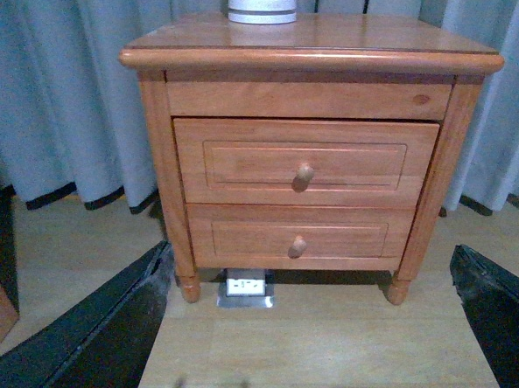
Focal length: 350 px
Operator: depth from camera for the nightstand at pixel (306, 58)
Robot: 0.393 m
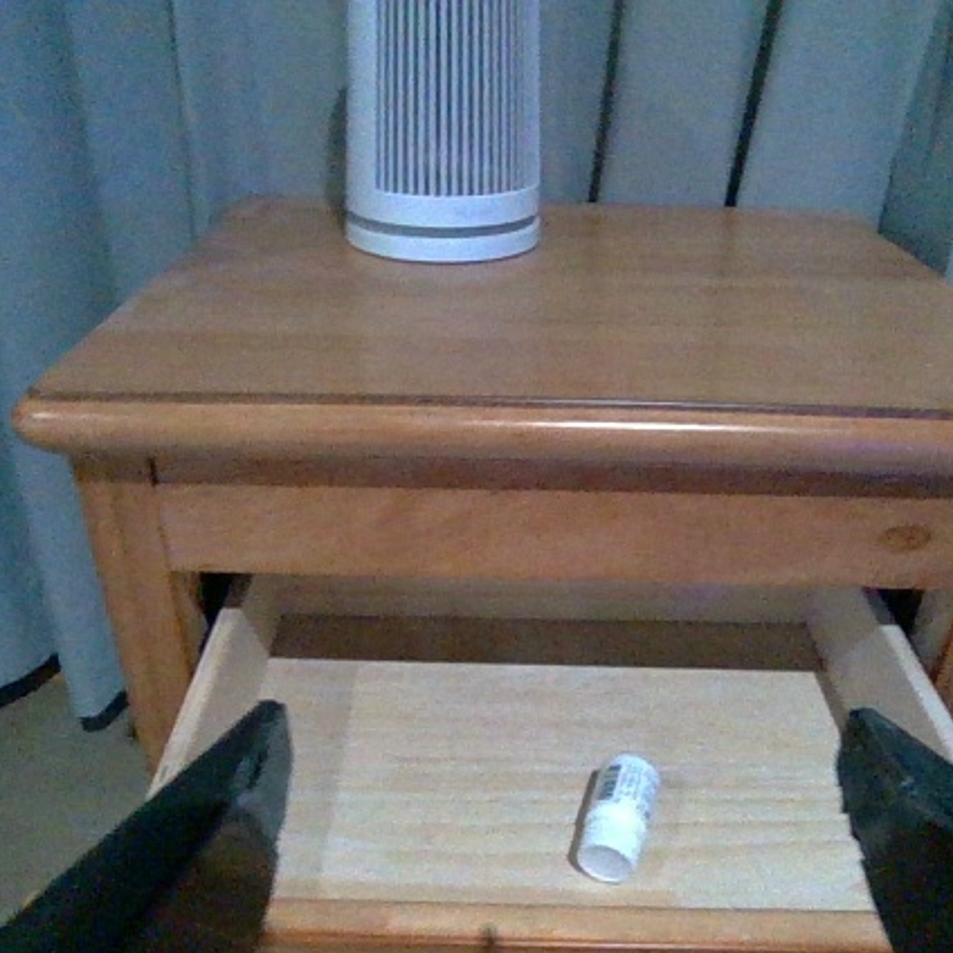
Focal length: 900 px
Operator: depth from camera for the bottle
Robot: 0.418 m
